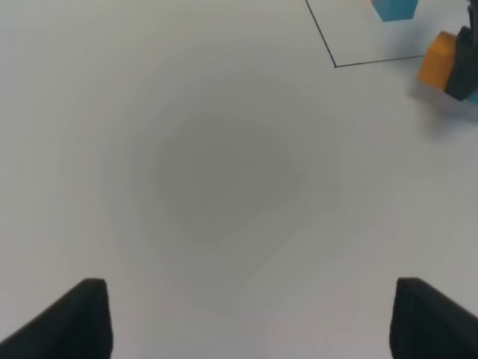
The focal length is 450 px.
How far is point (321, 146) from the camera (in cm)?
44.4
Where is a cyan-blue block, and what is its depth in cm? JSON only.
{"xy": [400, 13], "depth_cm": 56.0}
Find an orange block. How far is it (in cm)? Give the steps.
Pixel: (438, 61)
Edge pixels: (426, 53), (453, 64)
Size in the image = sqrt((453 - 426)^2 + (64 - 53)^2) = 29 px
Actual size: about 2.8 cm
Distance = focal length * actual size / size in the image = 450 * 2.8 / 29 = 43.4 cm
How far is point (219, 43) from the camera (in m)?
0.541
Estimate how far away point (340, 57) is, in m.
0.523
